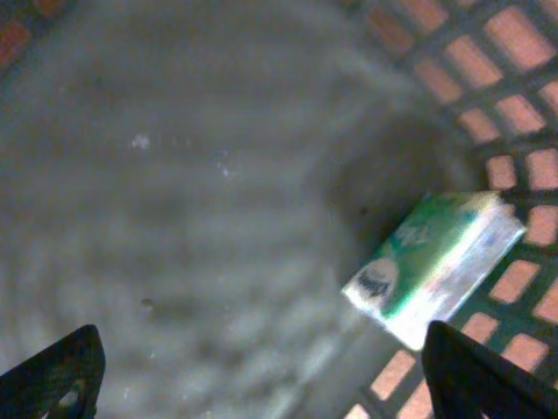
(1) Determine whether pixel (176, 80) is located at a distance greater than 4 inches from the camera.
Solution: Yes
(2) If I drew a straight line from pixel (1, 381) to pixel (170, 183), how long would it be (inches)? A rough figure will do.
Solution: 5 inches
(3) Please compute the straight-line distance between pixel (151, 247) and pixel (415, 236). [inches] A rough figure will do.
Solution: 5 inches
